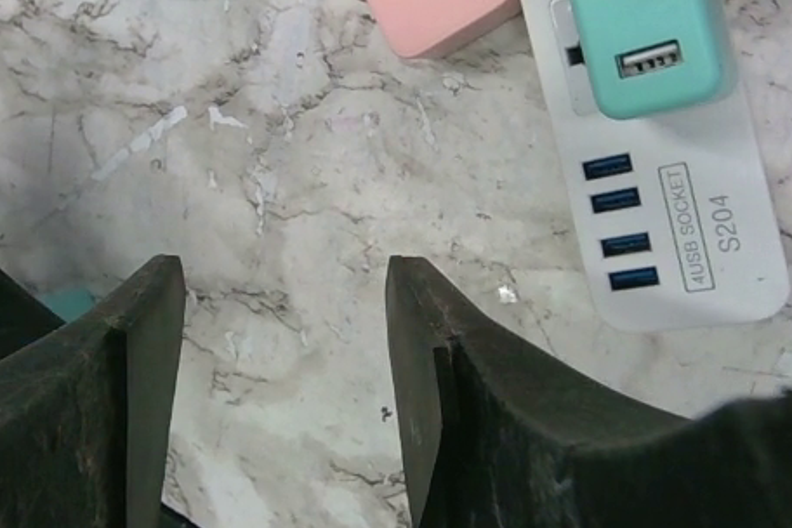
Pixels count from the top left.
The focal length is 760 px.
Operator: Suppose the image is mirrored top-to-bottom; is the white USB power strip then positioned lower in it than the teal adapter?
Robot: No.
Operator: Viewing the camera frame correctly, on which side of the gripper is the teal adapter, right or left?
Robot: Right.
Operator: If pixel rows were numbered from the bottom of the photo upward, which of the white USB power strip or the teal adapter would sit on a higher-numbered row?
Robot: The teal adapter.
